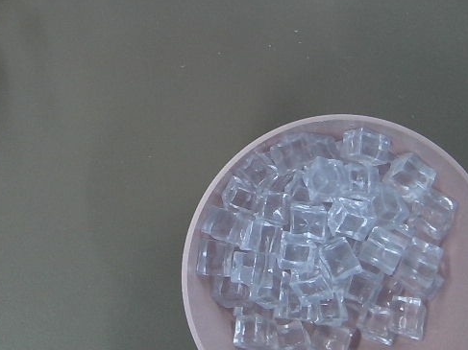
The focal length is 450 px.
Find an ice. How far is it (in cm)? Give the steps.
Location: (407, 311)
Edges: (392, 316), (425, 319)
Span in the image = √((425 - 392)² + (319 - 316)²) = 33 px
True span ≈ 2.2 cm
Distance = focal length × true span / span in the image = 450 × 2.2 / 33 = 30.0 cm
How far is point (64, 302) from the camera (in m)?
0.367
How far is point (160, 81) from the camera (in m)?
0.373
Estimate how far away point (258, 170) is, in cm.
31.2
